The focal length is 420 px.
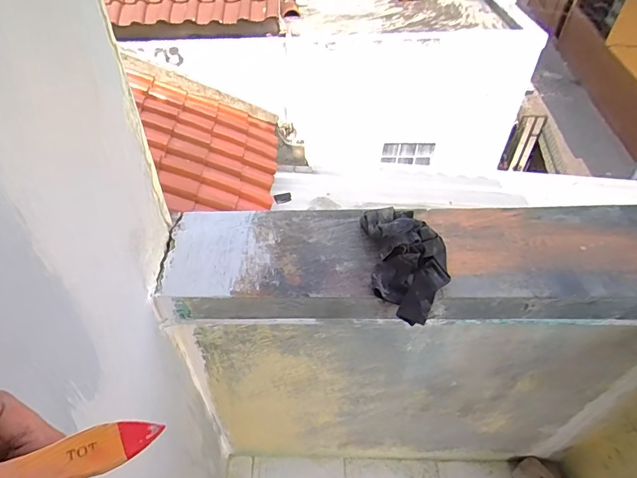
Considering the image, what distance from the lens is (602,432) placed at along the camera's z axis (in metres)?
1.187

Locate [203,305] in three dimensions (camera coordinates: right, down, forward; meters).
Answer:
(-0.201, 0.115, 0.708)

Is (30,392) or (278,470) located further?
(278,470)

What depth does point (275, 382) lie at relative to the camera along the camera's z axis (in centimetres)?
101.5

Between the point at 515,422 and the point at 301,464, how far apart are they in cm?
66.5

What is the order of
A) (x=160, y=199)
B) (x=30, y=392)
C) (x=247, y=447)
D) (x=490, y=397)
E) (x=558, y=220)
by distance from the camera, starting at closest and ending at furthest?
(x=30, y=392) → (x=160, y=199) → (x=558, y=220) → (x=490, y=397) → (x=247, y=447)

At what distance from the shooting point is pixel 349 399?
109.7 centimetres

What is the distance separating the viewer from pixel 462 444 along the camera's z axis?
139.9cm

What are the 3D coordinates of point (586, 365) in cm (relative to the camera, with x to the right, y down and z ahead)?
(65.0, 30.9, 107.9)

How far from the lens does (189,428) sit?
0.939 meters

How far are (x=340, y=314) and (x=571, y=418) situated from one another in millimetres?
877

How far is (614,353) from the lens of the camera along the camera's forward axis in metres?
1.025

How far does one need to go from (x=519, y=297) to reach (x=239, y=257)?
48.6cm

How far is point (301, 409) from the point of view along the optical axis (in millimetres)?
1132

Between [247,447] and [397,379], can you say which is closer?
[397,379]

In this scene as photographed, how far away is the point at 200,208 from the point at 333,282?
2024 mm

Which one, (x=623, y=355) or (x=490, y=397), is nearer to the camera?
(x=623, y=355)

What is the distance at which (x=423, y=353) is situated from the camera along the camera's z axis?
36.46 inches

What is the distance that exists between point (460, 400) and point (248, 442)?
2.133 feet

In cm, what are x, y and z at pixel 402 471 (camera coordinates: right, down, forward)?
(26.8, 75.2, 137.5)

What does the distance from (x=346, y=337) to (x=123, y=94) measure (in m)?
0.607

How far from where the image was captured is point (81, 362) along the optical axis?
0.465 metres

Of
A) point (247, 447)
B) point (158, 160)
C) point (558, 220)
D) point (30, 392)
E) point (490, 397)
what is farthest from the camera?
point (158, 160)
